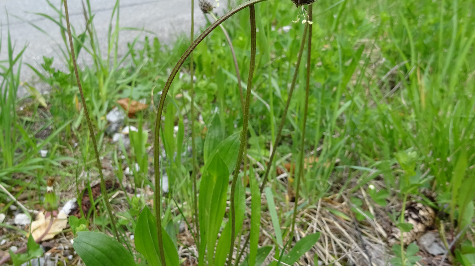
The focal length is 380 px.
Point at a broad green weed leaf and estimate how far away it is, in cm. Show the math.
Location: (212, 205)
Opposite edges: (208, 263), (218, 153)
Apparent size = √((218 - 208)² + (263 - 153)²) = 110 px
True size ≈ 10.3 cm
Depth = focal length × true size / apparent size = 380 × 10.3 / 110 = 35.6 cm
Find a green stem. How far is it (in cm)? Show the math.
Location: (283, 115)
Opposite edges: (245, 244), (306, 24)
Apparent size = √((306 - 245)² + (244 - 24)²) = 228 px
True size ≈ 22.6 cm
Depth = focal length × true size / apparent size = 380 × 22.6 / 228 = 37.7 cm
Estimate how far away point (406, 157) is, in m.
0.419
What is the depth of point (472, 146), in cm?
47.1
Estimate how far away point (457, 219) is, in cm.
44.0
